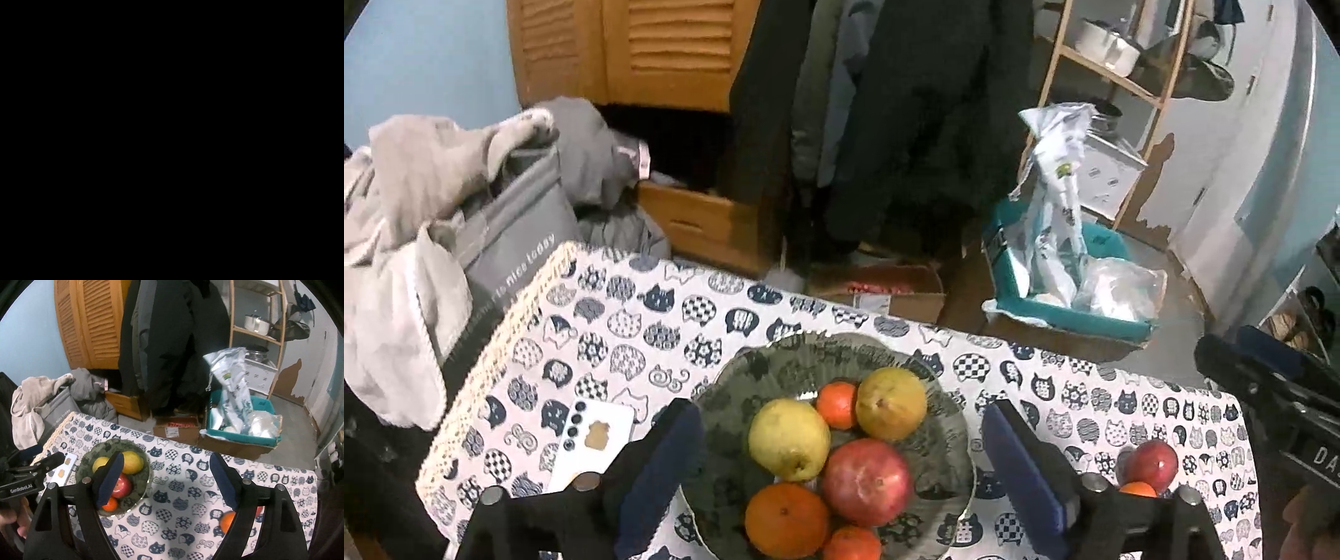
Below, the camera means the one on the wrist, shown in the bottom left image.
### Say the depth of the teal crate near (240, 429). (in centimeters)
50.2 cm

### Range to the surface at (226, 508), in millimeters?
271 mm

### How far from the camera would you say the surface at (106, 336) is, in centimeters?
60.2 cm

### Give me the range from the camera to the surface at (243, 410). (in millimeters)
490 mm

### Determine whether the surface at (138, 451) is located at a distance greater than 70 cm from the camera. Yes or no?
No

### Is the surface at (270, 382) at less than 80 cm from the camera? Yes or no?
Yes

